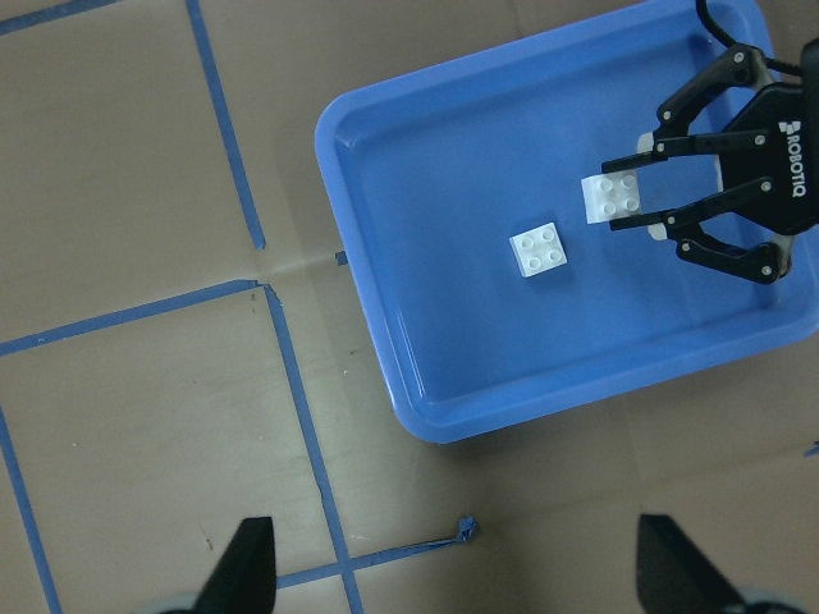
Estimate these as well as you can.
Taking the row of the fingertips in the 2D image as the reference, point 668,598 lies below it.
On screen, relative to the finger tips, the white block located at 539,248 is higher.
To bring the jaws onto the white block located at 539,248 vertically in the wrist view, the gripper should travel 70 millimeters up.
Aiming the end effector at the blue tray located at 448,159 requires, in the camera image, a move up.
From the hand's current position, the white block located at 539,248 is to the right.
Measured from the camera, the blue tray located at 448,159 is 458 millimeters away.
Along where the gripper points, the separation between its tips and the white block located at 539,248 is 291 millimeters.
